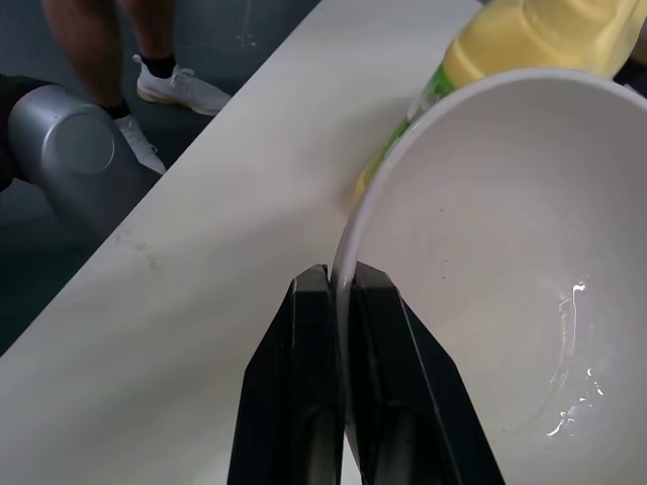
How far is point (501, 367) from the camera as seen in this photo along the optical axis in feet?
0.442

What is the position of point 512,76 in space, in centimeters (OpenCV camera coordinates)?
(4.5, -3.8, 9.1)

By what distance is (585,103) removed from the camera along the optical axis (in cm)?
10.4

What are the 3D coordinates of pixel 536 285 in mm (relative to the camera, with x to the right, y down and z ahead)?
(77, 15, 140)

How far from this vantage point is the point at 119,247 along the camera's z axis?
23.7cm

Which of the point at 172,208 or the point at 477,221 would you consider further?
the point at 172,208

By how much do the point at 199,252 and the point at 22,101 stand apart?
25.3 centimetres

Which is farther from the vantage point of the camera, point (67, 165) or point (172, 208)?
point (67, 165)

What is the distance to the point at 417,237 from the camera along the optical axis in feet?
0.399

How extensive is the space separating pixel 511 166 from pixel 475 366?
0.217 feet

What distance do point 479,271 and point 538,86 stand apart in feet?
0.198

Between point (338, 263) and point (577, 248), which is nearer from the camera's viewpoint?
point (338, 263)

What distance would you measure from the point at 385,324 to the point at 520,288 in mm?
90

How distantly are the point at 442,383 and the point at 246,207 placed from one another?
9.11 inches

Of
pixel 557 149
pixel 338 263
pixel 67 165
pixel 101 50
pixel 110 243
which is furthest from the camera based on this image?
pixel 101 50

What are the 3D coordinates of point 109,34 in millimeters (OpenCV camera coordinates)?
(-454, -452, 859)

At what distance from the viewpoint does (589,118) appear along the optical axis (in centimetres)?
10.9

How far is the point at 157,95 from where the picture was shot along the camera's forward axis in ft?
3.704

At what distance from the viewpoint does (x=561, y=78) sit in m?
0.095

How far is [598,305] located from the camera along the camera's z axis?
141 millimetres

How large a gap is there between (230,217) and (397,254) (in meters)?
0.175

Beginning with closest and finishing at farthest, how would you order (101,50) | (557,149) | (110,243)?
1. (557,149)
2. (110,243)
3. (101,50)

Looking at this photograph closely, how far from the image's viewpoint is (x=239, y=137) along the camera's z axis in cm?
30.4
